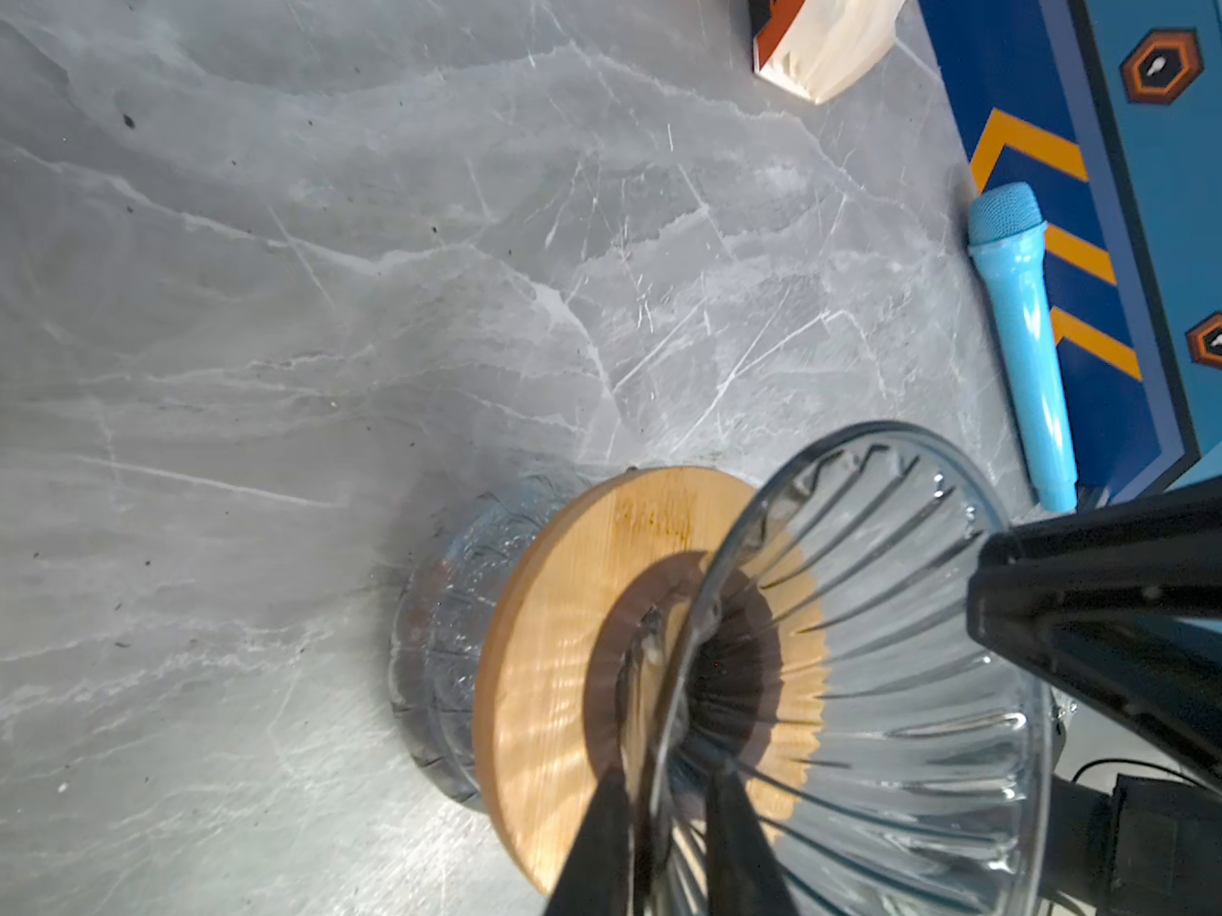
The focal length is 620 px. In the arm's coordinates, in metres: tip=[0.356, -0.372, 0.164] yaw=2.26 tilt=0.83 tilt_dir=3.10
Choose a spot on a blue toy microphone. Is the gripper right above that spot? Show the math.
Blue toy microphone: at (1008, 230)
Spot straight below the gripper: (549, 735)
Error right in the image ≈ 0.368 m
Error up in the image ≈ 0.229 m
Image right, in the arm's axes = (cos(yaw), sin(yaw)) = (cos(2.26), sin(2.26)) = (-0.636, 0.772)
Image up, in the arm's axes = (-sin(yaw), cos(yaw)) = (-0.772, -0.636)
Move = error right × image right + error up × image up = 0.368 × (-0.636, 0.772) + 0.229 × (-0.772, -0.636) = (-0.411, 0.138) m
Goal = tip + move = (0.356, -0.372) + (-0.411, 0.138) = (-0.055, -0.234) m
Distance to move = √((-0.411)² + 0.138²) = 0.434 m
Lined up (within 0.02 m)? 0.434 ≥ 0.02, so no
